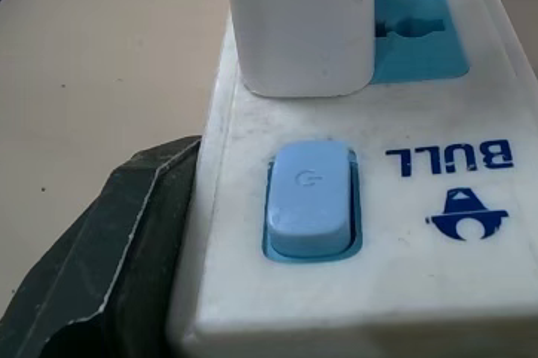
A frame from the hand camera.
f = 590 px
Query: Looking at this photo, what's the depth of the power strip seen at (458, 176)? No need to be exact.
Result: Looks like 8 cm.
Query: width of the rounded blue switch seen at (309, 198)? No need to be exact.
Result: Something like 1 cm.
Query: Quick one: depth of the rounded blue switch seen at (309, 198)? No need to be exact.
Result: About 8 cm from the camera.
